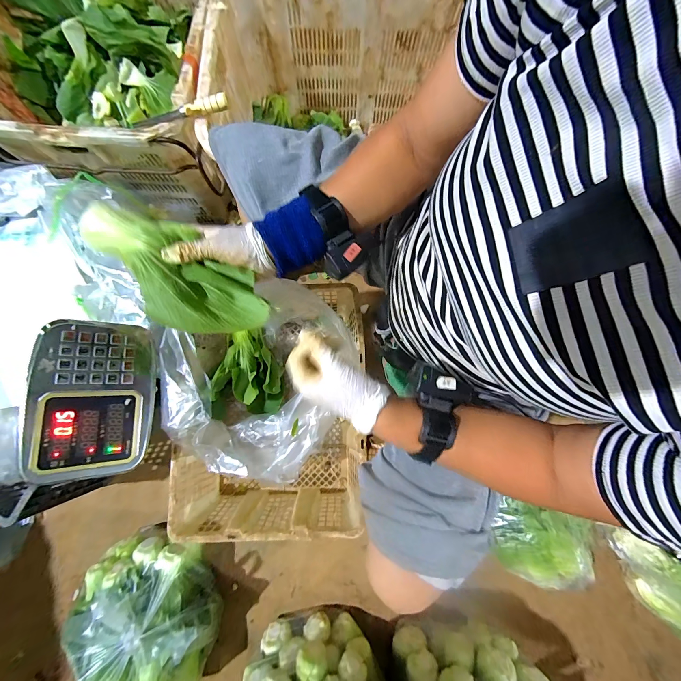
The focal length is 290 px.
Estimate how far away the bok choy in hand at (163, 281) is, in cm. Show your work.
Endpoints: (93, 203), (254, 329)
Real size ~ 22.0 cm
Size in the image = sqrt((254 - 93)**2 + (329 - 203)**2) = 204 px
Distance from the camera = focal length * real size / size in the image = 290 * 22.0 / 204 = 31.3 cm
